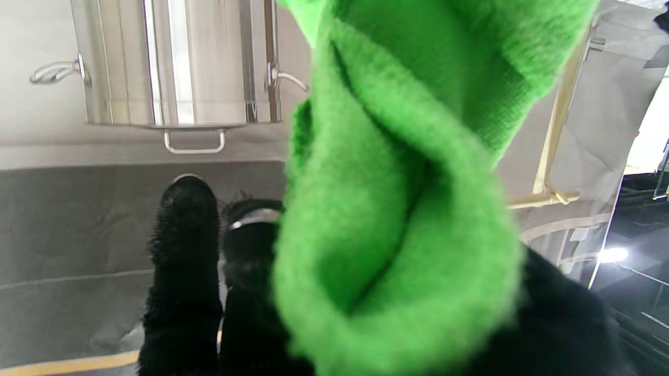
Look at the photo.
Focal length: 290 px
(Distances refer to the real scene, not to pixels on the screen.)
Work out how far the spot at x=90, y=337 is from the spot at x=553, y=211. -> The segment joining the spot at x=90, y=337 and the spot at x=553, y=211 has a length of 121.4 cm.
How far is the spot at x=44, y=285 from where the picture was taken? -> The spot at x=44, y=285 sits 41.9 cm from the camera.
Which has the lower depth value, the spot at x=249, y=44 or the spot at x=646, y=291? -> Between the spot at x=646, y=291 and the spot at x=249, y=44, the nearer to the camera turns out to be the spot at x=249, y=44.
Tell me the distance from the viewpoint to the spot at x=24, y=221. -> Measured from the camera, the spot at x=24, y=221 is 39.7 cm away.
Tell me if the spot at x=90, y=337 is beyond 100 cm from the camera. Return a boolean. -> false
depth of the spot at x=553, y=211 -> The camera sees the spot at x=553, y=211 at a depth of 91.2 cm.
